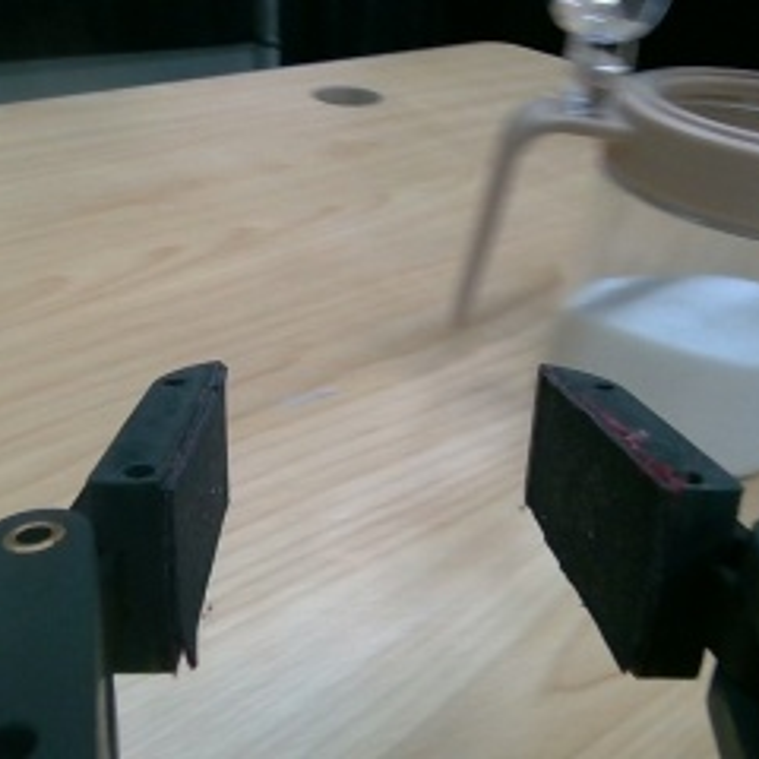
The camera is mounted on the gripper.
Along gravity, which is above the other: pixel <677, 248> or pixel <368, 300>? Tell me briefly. It's pixel <677, 248>.
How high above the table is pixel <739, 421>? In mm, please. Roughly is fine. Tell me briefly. Its height is 23 mm.
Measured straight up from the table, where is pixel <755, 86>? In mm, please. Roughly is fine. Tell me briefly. It's 91 mm up.
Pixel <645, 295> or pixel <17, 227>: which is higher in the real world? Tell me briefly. It's pixel <645, 295>.
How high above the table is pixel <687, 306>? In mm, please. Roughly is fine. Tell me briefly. Its height is 53 mm.
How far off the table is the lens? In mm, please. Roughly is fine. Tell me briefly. The camera is at 139 mm.
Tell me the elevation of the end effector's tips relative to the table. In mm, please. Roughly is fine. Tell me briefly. I'd estimate 64 mm.
